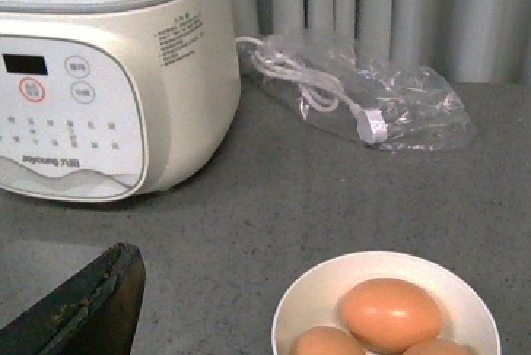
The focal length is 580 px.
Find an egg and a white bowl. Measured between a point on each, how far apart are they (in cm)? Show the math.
Egg: at (387, 313), depth: about 32.3 cm
White bowl: at (309, 303), depth: about 33.5 cm
Gap in the image plane: about 4.3 cm
Depth gap = 33.5 - 32.3 = 1.2 cm
Total distance = sqrt(gap in the image plane^2 + depth gap^2) = sqrt(4.3^2 + 1.2^2) = 4.5 cm
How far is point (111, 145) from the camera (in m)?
0.409
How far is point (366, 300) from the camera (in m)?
0.332
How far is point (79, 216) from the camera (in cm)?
45.6
